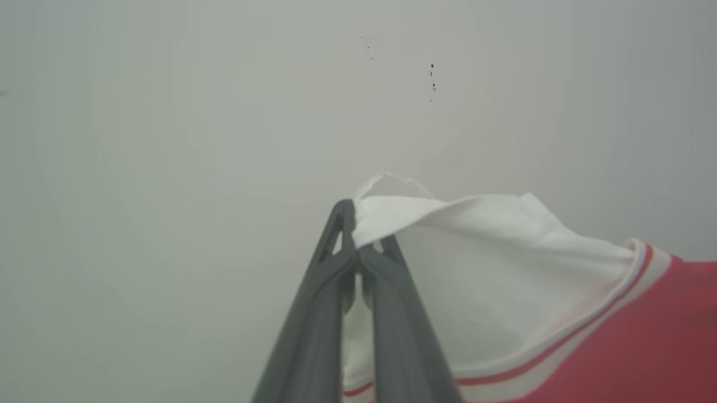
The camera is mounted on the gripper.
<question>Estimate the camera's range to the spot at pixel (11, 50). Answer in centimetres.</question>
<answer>Its depth is about 32.7 centimetres.</answer>
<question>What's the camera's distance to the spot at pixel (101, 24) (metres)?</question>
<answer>Roughly 0.343 metres.</answer>
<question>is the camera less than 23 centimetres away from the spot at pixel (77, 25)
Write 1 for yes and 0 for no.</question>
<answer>0</answer>
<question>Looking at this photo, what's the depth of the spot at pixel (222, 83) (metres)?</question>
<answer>That's 0.373 metres.</answer>
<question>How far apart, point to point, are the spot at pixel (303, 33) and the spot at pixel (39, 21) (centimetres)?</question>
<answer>About 26.6 centimetres apart.</answer>
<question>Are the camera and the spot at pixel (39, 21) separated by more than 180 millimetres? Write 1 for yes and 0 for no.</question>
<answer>1</answer>
